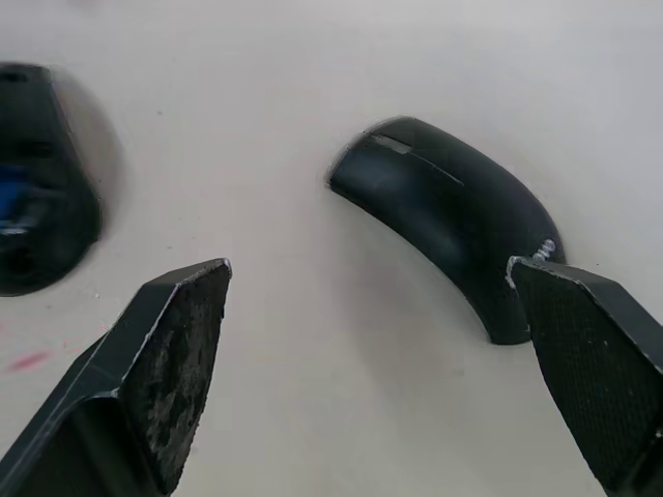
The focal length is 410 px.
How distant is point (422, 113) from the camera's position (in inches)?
8.09

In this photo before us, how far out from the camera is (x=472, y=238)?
15.8cm

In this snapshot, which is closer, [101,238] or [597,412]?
[597,412]

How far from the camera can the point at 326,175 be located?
189mm

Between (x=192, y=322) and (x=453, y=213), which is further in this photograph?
(x=453, y=213)

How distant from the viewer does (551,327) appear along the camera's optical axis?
0.081 m

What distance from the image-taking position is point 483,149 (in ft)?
0.659

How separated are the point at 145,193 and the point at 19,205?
46 mm

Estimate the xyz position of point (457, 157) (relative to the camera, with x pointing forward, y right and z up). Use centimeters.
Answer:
(17.3, 5.6, 3.8)

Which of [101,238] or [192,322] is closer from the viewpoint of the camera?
[192,322]

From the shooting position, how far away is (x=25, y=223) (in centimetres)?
15.2

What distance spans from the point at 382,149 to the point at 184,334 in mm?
130

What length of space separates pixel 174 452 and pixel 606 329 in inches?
2.93

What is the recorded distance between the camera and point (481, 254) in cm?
15.6

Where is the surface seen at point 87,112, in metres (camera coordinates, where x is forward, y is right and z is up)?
(0.188, -0.114, 0.064)

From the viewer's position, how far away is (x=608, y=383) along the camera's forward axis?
64 mm

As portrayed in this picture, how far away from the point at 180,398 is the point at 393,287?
0.380 feet

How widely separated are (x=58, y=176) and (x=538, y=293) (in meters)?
0.172

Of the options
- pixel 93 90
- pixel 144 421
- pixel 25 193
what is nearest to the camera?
pixel 144 421

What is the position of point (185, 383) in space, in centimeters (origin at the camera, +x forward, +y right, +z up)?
(7.0, -2.5, -2.4)

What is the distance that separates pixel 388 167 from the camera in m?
0.171

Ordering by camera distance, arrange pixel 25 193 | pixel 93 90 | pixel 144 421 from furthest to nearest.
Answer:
pixel 93 90
pixel 25 193
pixel 144 421

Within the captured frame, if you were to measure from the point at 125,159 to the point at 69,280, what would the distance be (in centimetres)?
5.8
